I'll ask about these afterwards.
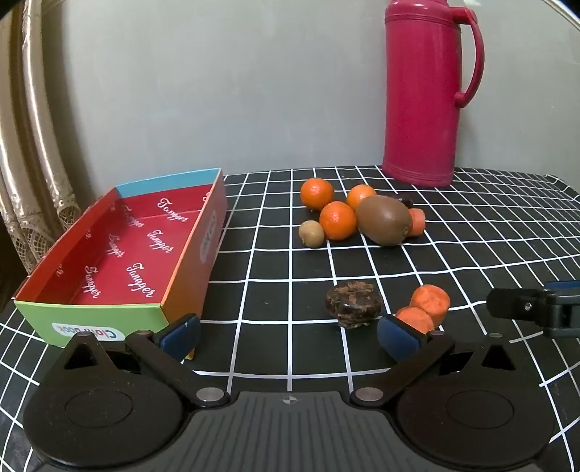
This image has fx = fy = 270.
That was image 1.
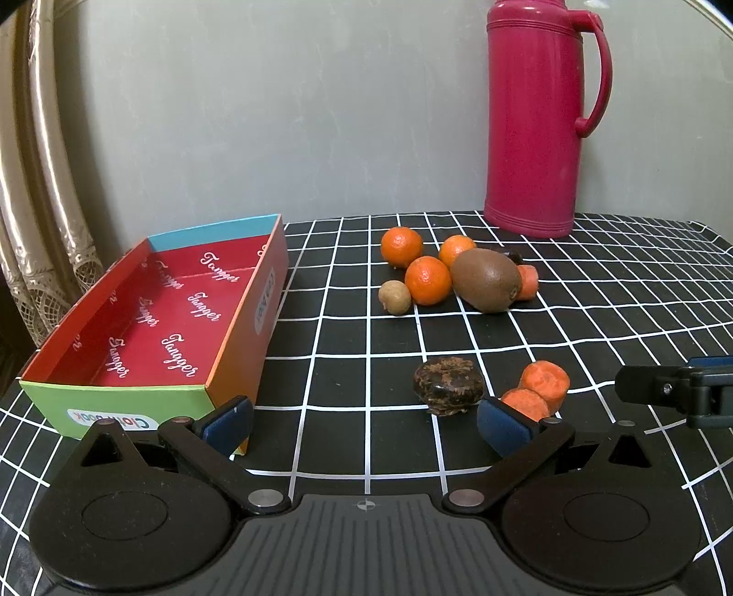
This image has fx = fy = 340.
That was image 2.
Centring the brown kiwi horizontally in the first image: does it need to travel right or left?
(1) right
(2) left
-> (2)
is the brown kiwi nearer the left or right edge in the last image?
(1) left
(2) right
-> (2)
